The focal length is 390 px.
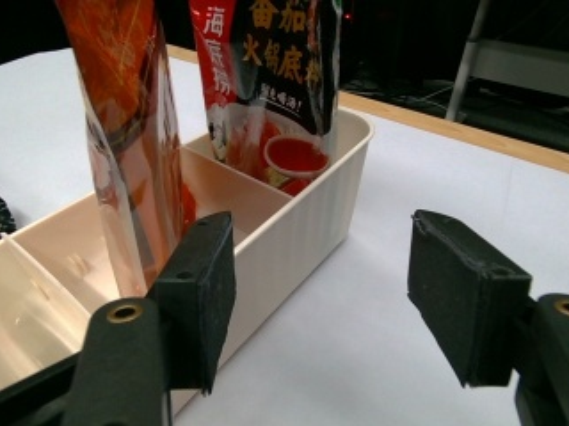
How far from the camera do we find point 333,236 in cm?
26.5

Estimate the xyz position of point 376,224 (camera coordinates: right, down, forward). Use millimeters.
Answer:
(73, 9, 309)

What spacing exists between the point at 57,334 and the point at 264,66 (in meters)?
0.204

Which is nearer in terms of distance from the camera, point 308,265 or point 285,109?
point 285,109

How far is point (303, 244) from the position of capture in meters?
0.225

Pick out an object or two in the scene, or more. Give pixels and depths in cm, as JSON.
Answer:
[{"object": "tray", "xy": [304, 220], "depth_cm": 20.9}, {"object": "dark-topped pouch", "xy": [269, 80], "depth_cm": 22.9}]

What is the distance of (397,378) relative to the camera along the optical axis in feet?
0.708

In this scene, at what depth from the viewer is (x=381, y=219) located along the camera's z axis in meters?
0.314

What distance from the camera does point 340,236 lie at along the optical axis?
0.279m

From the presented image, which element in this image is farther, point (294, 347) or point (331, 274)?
point (331, 274)

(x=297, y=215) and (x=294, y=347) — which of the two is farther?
(x=294, y=347)

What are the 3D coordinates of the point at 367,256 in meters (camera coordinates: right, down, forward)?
(0.061, 0.032, 0.284)

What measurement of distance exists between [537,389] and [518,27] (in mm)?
1951

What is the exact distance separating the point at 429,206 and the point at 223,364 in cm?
20.9

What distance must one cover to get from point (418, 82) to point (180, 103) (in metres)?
1.871

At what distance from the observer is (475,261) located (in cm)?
7.3

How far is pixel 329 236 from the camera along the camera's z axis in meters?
0.258

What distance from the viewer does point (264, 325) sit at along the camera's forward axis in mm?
242
